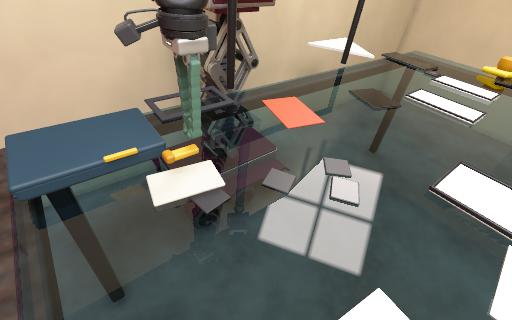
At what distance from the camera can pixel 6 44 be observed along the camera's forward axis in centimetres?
93.9

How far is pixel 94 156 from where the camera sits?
1.573 ft

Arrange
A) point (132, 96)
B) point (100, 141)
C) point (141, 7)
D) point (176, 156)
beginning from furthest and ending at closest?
point (132, 96) > point (141, 7) > point (100, 141) > point (176, 156)

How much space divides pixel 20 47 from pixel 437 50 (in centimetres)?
315.7

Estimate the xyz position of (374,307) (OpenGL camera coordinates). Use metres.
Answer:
(0.168, -0.209, -0.361)

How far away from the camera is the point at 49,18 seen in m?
0.972

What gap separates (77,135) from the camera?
1.723ft

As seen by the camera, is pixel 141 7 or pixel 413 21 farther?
pixel 413 21

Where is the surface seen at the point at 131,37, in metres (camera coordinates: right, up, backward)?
(-0.161, 0.158, -0.328)

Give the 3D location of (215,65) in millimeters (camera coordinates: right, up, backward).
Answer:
(-155, 362, -976)

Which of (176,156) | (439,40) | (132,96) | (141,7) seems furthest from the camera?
(439,40)

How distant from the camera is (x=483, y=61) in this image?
89.19 inches

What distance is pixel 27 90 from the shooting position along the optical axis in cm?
104.7

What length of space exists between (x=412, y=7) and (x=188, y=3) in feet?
9.970

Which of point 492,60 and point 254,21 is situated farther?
point 492,60

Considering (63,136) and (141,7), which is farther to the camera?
(141,7)

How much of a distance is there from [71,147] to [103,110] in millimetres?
903

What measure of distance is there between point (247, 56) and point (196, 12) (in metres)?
0.749

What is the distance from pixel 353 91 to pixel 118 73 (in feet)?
3.520

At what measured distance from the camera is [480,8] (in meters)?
2.170

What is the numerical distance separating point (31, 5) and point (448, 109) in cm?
155.2

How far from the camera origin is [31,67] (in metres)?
1.016

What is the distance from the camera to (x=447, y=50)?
2441 millimetres
